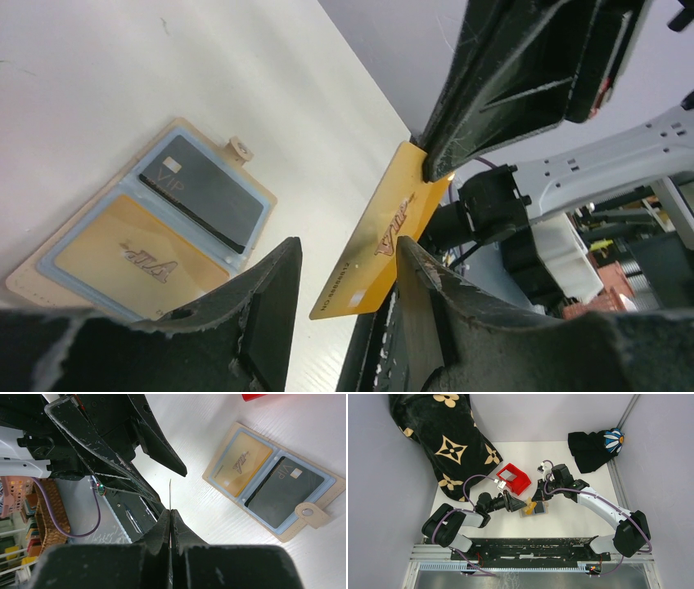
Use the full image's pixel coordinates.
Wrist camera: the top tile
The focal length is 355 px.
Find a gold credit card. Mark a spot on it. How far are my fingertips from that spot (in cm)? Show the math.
Where the fingertips would meet: pixel (348, 241), depth ≈ 14.9 cm
Gold credit card: pixel (381, 236), depth ≈ 15.5 cm
Forward = object depth - fingertip depth = 15.5 - 14.9 = 0.6 cm
Right of the fingertips ≈ 1.4 cm
Down from the fingertips ≈ -0.1 cm
Distance = sqrt(forward^2 + right^2 + down^2) = sqrt(0.6^2 + 1.4^2 + (-0.1)^2) = 1.5 cm
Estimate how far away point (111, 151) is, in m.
0.223
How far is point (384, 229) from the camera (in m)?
0.154
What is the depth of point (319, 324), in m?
0.300
